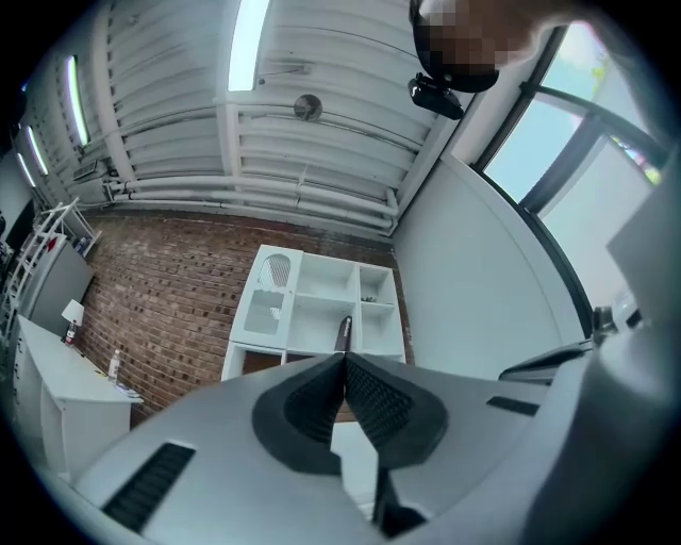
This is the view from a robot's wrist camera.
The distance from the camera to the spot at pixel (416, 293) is 4.4 feet.
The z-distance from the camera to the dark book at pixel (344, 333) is 3.1 feet.
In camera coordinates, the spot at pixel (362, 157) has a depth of 4.6 feet.
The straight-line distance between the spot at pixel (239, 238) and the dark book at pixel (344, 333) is 4.4 feet.
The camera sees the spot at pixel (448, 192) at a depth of 3.6 feet.
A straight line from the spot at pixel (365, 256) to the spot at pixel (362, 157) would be 3.4 feet long.
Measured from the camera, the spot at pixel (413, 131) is 3.8 feet away.
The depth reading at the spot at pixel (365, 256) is 5.5 feet.
